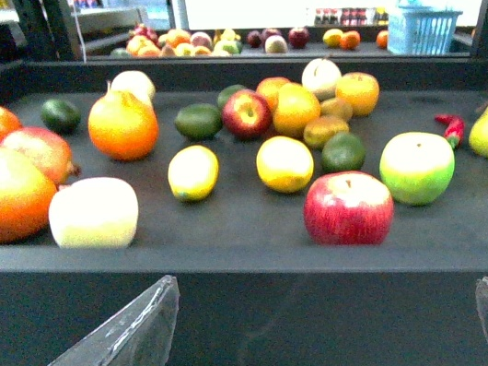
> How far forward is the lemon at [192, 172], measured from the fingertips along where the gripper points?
12.8 inches
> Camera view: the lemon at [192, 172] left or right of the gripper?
left
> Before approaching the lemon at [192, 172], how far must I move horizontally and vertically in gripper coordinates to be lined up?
5.2 inches left / 4.5 inches down
